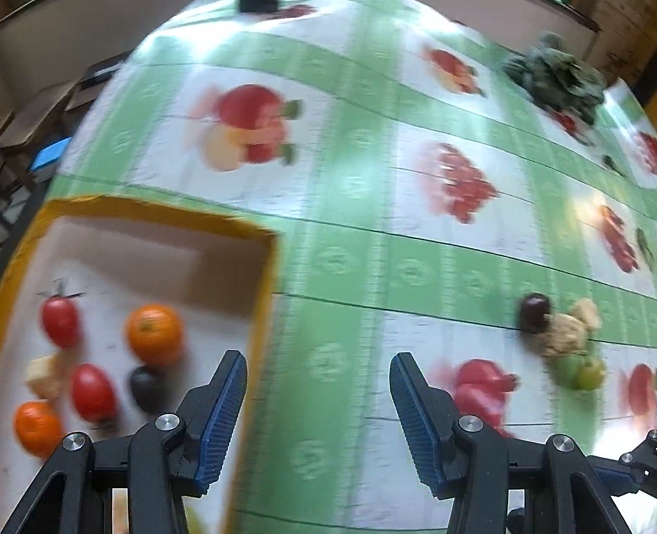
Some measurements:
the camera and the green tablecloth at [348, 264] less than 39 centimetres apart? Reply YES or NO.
YES
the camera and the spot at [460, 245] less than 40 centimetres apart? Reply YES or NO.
YES
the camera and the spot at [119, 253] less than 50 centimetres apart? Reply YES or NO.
YES
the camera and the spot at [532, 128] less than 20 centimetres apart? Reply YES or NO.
NO
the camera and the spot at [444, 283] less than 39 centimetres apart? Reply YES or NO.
YES
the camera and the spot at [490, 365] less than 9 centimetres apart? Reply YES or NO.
NO
